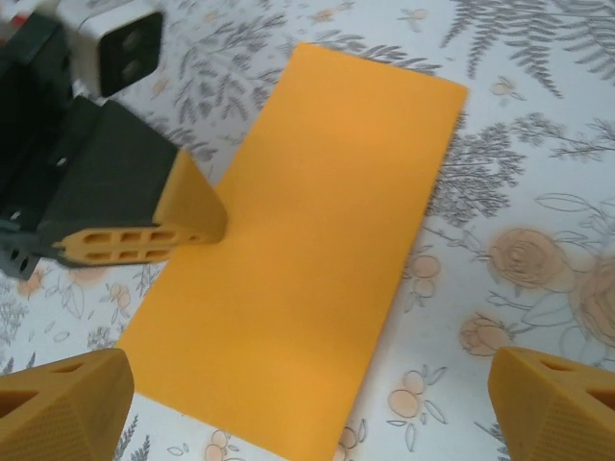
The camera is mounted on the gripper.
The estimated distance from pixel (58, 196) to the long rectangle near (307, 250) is 105 millimetres.
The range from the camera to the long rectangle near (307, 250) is 185 millimetres.
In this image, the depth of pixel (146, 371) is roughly 169 millimetres.
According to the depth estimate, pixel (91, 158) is 140 millimetres from the camera.
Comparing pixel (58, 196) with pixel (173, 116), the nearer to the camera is pixel (58, 196).
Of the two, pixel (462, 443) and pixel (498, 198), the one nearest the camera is pixel (462, 443).
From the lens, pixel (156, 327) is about 175 millimetres away.
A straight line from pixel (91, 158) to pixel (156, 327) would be 81 millimetres long.
